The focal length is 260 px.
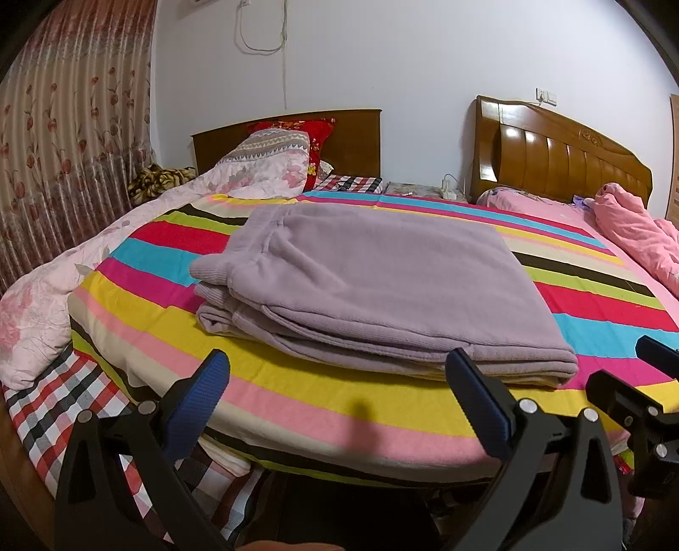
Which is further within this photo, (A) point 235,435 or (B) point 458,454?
(A) point 235,435

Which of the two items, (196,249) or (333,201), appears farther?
(333,201)

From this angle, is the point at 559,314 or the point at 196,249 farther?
the point at 196,249

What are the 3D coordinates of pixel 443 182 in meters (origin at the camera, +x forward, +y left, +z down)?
(1.371, -0.620, -0.566)

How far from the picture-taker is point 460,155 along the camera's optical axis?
1.43 meters

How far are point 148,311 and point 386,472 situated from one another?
302mm

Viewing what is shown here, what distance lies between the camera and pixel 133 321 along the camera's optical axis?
248 millimetres

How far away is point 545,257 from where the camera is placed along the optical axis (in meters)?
0.33

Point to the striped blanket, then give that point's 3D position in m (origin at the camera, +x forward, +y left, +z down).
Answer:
(297,394), at (0.165, 0.027, 0.079)

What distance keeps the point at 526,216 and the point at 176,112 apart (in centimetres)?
256.2

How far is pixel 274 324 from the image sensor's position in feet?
0.58

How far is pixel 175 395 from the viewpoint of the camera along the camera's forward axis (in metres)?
0.07

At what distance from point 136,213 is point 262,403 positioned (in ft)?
4.11

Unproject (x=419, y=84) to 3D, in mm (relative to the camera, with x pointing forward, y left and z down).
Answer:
(1245, -511, -1213)

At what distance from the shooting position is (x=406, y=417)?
0.481 ft

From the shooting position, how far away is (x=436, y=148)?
57.00 inches

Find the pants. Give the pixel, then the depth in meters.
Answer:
[374, 288], 0.195 meters

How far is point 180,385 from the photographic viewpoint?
75 mm

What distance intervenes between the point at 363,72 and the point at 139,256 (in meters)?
1.65
